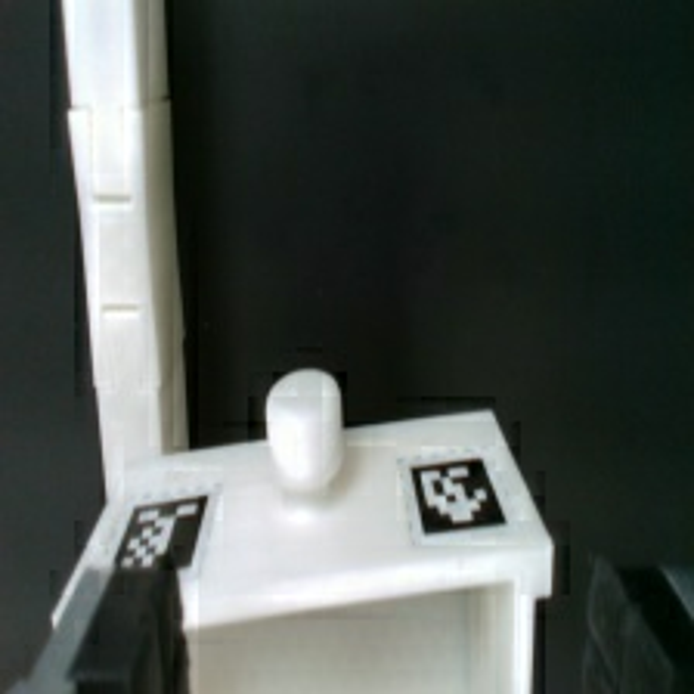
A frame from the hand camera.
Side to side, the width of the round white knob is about 0.7 inches.
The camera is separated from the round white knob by 4.5 inches.
